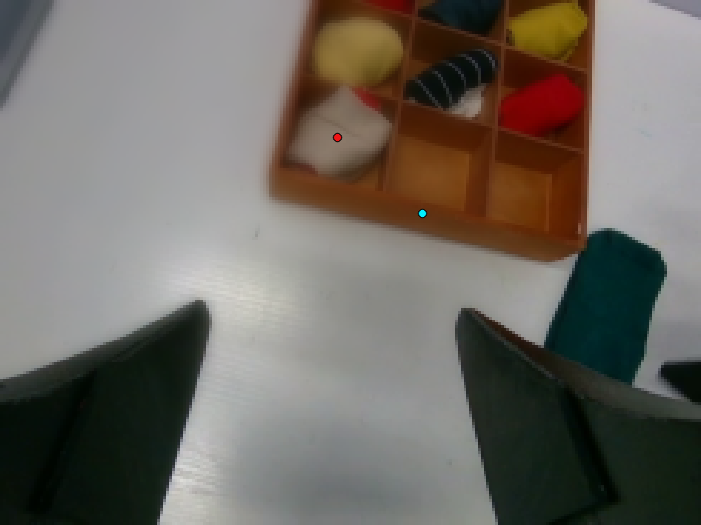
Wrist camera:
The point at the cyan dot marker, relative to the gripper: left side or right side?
Right.
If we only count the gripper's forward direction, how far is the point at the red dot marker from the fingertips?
Approximately 207 millimetres.
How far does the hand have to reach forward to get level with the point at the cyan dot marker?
Approximately 168 millimetres.
